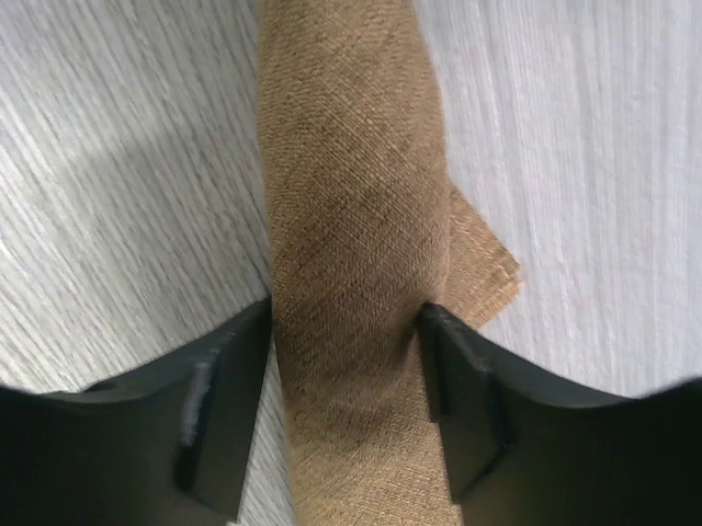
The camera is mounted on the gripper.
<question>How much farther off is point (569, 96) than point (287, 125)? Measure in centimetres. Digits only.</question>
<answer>5.4</answer>
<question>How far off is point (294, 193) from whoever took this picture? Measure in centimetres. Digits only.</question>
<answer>12.4</answer>
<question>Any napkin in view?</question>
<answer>Yes.</answer>
